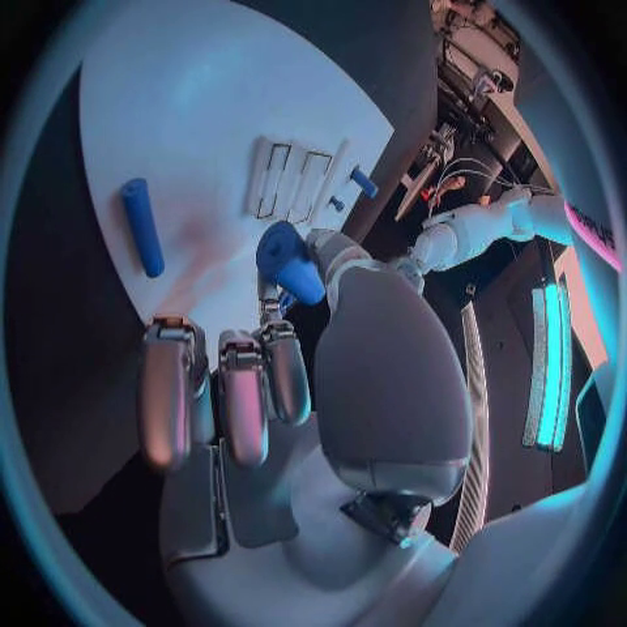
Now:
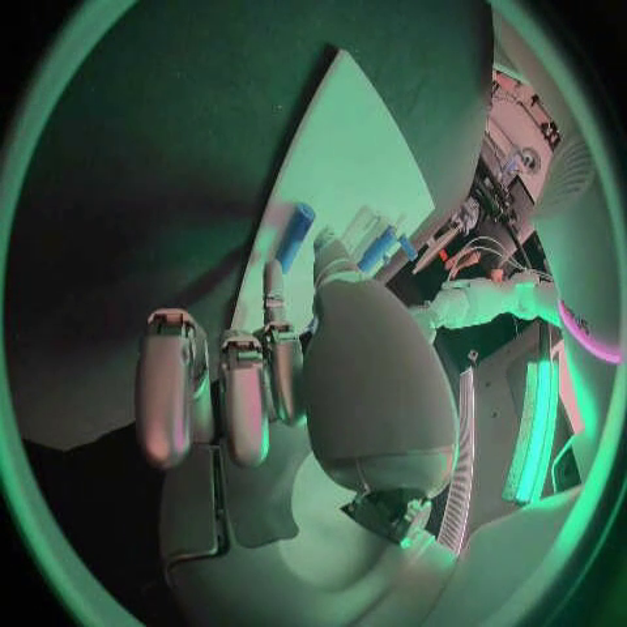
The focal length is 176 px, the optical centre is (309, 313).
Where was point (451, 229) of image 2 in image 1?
[428, 164]
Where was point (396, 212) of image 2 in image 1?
[329, 138]
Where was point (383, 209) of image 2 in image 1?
[301, 137]
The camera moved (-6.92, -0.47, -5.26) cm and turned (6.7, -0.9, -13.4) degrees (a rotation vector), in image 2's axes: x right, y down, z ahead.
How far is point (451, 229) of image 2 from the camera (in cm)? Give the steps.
Same point in image 1: (428, 164)
Lens distortion: too large to triangulate
Estimated depth ≈ 125.0 cm
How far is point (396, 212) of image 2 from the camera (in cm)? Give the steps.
Same point in image 1: (329, 138)
Lens distortion: too large to triangulate
Estimated depth ≈ 21.8 cm
